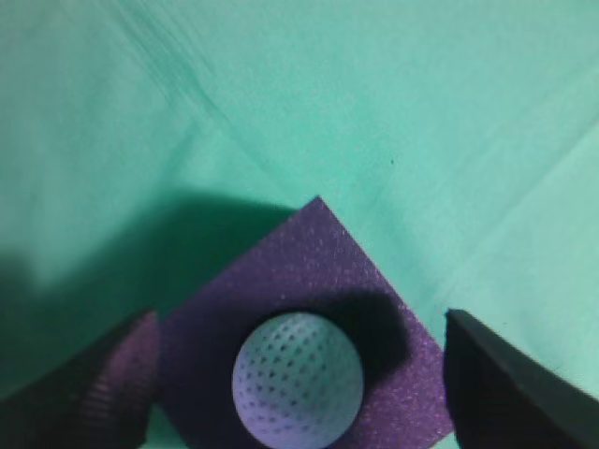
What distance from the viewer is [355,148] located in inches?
8.37

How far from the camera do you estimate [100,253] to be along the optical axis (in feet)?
0.718

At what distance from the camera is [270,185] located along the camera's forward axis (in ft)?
0.710

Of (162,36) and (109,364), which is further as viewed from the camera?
(162,36)

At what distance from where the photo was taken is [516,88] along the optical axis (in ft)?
0.677

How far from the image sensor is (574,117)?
8.15 inches

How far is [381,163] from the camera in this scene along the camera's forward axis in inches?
8.35

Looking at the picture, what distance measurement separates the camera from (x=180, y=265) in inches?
8.69

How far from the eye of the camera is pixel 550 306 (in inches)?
8.17

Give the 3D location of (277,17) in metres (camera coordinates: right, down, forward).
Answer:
(-0.011, -0.089, 0.215)

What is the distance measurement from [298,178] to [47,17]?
13.8 cm

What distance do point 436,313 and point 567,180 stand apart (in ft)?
0.283

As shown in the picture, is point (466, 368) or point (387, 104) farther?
point (387, 104)

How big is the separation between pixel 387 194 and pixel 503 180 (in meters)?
0.052

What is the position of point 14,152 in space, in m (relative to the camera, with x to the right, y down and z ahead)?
(-0.132, -0.026, 0.213)

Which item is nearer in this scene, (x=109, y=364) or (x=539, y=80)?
(x=109, y=364)

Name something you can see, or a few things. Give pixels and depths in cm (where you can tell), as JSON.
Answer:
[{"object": "ball", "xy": [297, 380], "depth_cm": 10.9}, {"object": "cube", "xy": [309, 263]}]
